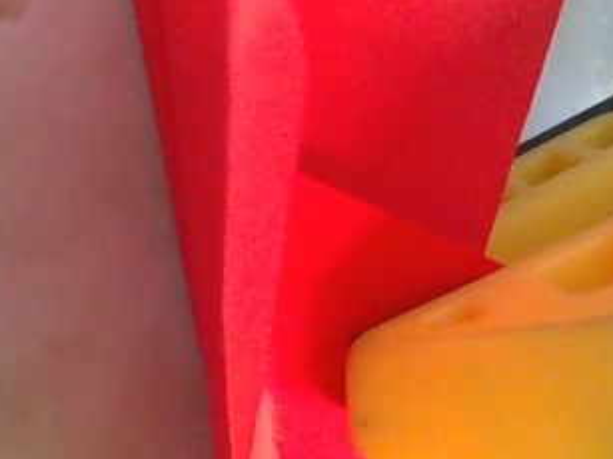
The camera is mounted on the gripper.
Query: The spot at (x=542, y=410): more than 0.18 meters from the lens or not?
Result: no
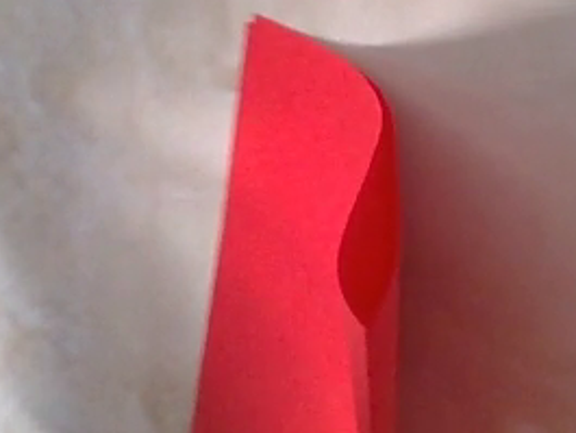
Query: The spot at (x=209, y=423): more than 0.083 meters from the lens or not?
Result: yes
